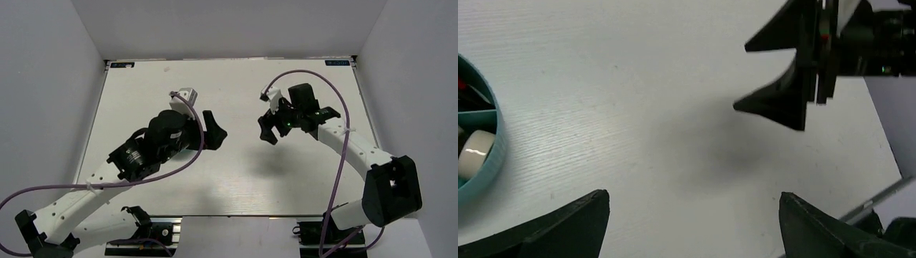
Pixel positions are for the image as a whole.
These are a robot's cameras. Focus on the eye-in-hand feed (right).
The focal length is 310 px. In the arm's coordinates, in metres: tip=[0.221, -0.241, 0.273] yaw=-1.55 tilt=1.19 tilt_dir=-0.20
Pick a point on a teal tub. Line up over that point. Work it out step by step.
Teal tub: at (488, 173)
Going straight down, the gripper lands at: (597, 222)
Offset right in the image ≈ -0.112 m
Offset up in the image ≈ 0.039 m
Image right, in the arm's axes = (cos(yaw), sin(yaw)) = (cos(-1.55), sin(-1.55)) = (0.021, -1.000)
Image up, in the arm's axes = (-sin(yaw), cos(yaw)) = (1.000, 0.021)
Move = offset right × image right + offset up × image up = -0.112 × (0.021, -1.000) + 0.039 × (1.000, 0.021) = (0.037, 0.113) m
Goal = tip + move = (0.221, -0.241) + (0.037, 0.113) = (0.258, -0.128) m
Distance to move = √(0.037² + 0.113²) = 0.119 m
Already lined up (within 0.02 m)? 0.119 ≥ 0.02, so no
